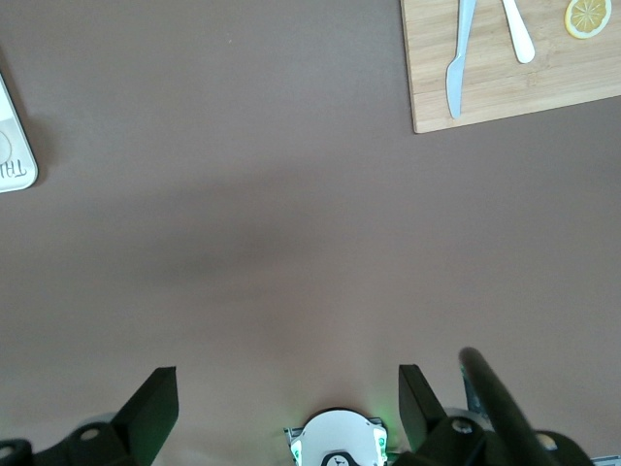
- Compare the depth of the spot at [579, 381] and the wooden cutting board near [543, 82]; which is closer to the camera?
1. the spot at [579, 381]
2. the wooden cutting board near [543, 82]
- 2.
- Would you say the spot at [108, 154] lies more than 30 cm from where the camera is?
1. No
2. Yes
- 2.
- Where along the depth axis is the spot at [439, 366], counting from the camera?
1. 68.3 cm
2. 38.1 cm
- 1.
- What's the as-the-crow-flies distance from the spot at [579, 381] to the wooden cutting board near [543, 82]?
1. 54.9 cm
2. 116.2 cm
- 1.
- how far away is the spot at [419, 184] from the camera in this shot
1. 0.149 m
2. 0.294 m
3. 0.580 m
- 3.
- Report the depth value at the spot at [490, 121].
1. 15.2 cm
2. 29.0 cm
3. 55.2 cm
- 3.
